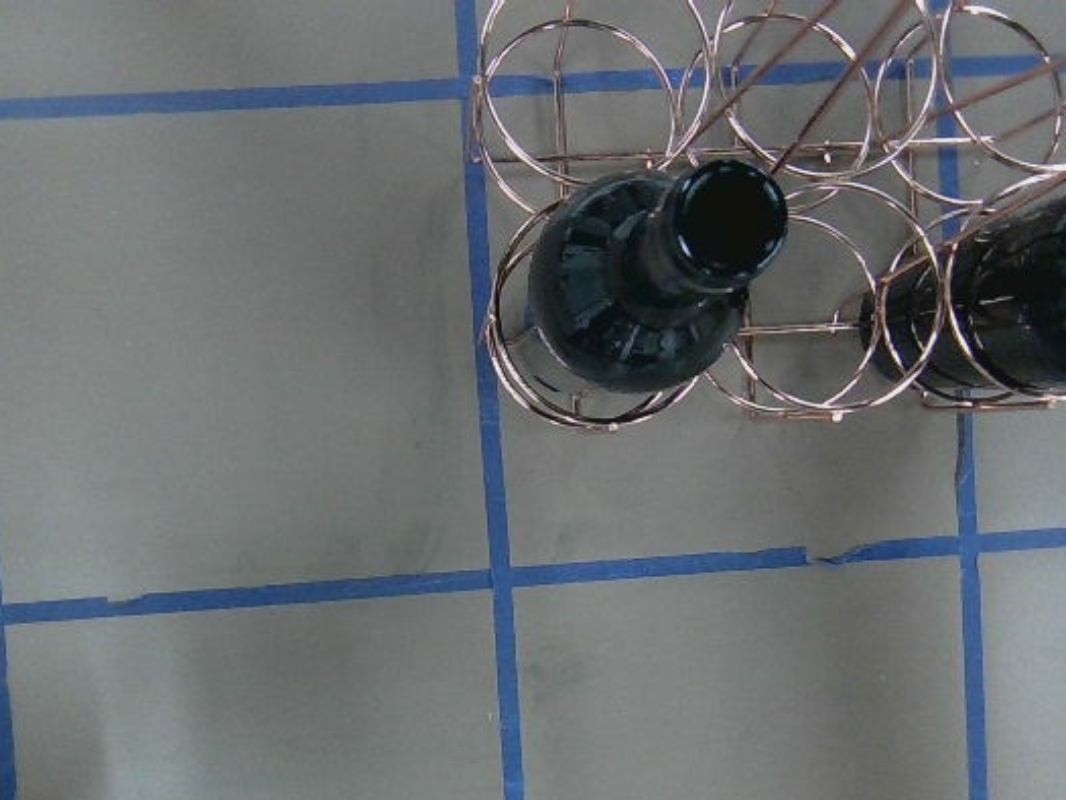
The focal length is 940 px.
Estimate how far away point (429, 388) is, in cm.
45.8
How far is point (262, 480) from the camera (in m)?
0.456
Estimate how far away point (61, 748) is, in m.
0.455
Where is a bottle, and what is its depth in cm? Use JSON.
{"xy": [673, 238], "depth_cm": 20.9}
